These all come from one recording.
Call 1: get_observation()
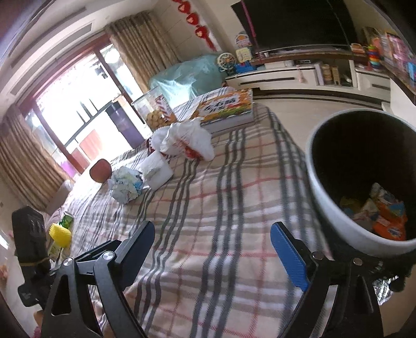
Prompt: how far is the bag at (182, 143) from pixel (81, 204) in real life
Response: 51.6 centimeters

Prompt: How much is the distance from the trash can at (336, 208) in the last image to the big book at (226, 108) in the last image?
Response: 30.5 centimeters

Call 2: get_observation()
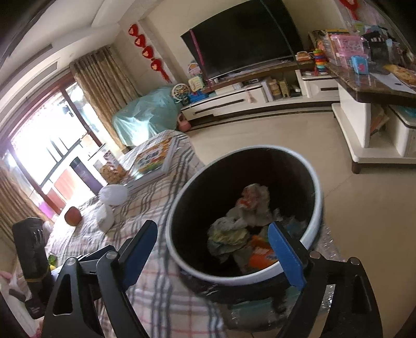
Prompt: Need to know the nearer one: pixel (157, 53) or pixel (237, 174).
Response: Pixel (237, 174)

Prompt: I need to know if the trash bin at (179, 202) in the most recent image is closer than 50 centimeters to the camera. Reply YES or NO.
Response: YES

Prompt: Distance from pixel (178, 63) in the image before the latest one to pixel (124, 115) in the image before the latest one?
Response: 222.6 centimeters

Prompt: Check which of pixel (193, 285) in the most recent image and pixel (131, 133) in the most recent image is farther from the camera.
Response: Pixel (131, 133) in the most recent image

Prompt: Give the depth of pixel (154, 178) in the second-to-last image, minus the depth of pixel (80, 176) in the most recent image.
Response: -26.1 centimeters

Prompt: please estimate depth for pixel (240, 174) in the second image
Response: 26.8 centimeters

